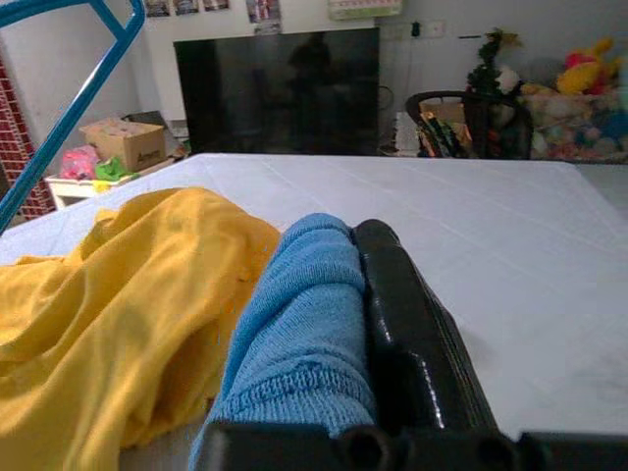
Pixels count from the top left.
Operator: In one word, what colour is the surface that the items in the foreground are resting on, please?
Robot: White
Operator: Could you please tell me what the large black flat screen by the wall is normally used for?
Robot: Watching programmes and videos
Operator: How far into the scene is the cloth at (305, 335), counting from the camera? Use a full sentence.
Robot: The distance from the camera to the cloth at (305, 335) comes out to 62 mm.
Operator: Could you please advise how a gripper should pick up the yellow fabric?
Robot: Pinch a raised fold of the fabric and lift it gently.
